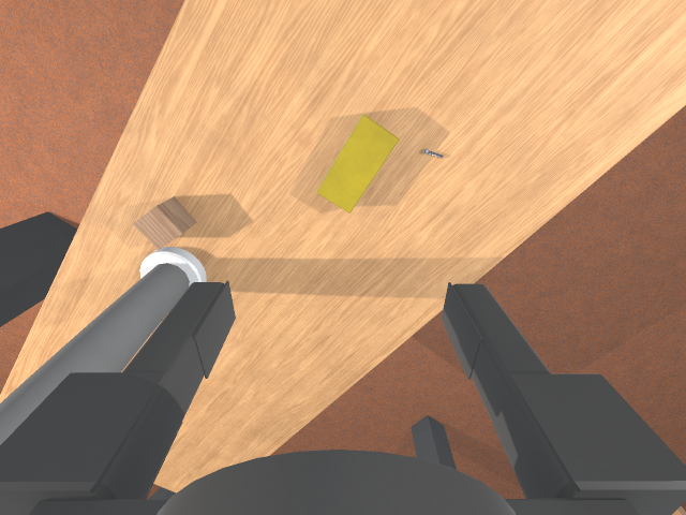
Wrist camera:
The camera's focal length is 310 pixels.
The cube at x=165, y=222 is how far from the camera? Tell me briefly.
The distance between the lens and the cube at x=165, y=222 is 39.5 cm.
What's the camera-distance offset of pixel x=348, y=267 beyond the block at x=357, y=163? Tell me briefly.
The extra depth of pixel x=348, y=267 over the block at x=357, y=163 is 9.8 cm.
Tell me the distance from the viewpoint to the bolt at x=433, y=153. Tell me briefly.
Seen from the camera, the bolt at x=433, y=153 lies at a depth of 39.0 cm.
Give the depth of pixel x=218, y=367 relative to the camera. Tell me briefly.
From where the picture was taken, pixel x=218, y=367 is about 56.4 cm away.
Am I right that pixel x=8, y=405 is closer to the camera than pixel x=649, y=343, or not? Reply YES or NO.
YES
